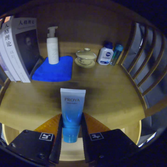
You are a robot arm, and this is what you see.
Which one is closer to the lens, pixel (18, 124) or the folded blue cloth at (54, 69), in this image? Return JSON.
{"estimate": "pixel (18, 124)"}
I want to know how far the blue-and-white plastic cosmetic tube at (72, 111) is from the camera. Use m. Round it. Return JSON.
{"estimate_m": 0.12}
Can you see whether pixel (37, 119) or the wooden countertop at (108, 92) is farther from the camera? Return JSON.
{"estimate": "wooden countertop at (108, 92)"}
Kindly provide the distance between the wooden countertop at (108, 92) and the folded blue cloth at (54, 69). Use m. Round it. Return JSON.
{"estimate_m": 0.19}
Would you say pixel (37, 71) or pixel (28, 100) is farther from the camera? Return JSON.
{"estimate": "pixel (37, 71)"}
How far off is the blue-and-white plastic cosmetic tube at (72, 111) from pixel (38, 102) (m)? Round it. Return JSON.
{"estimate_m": 0.10}
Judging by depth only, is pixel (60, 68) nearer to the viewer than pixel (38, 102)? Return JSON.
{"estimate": false}
